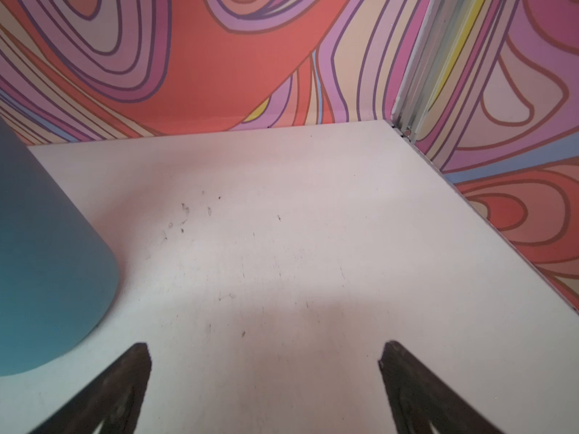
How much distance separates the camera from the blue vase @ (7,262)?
Depth: 10.1 centimetres.
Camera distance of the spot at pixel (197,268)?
Depth: 20.1 centimetres.
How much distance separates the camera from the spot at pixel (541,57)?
It's roughly 26.6 centimetres from the lens.
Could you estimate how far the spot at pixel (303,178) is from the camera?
Roughly 29.5 centimetres from the viewpoint.
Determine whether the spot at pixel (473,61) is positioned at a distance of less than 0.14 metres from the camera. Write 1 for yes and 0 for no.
0
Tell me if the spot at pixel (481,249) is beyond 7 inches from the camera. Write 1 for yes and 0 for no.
1
